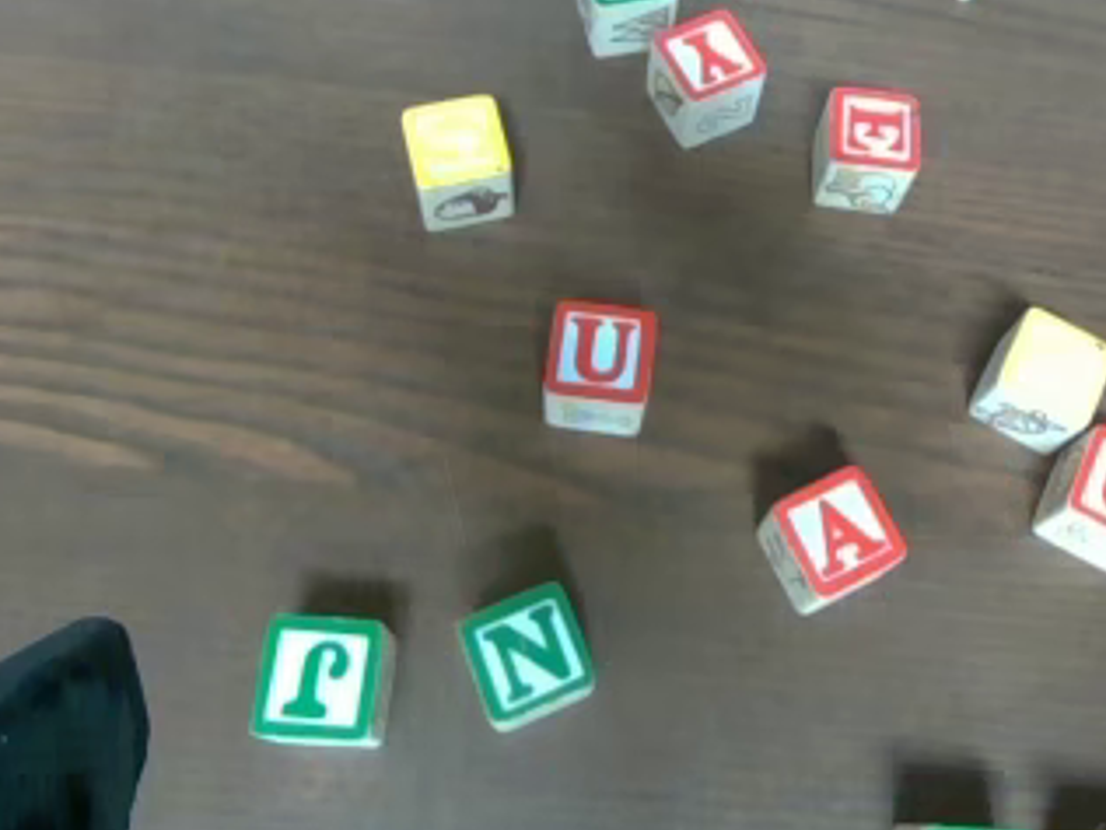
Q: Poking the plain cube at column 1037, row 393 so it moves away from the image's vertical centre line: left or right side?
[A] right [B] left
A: B
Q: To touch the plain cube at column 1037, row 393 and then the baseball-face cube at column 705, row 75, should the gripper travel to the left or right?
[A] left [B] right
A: A
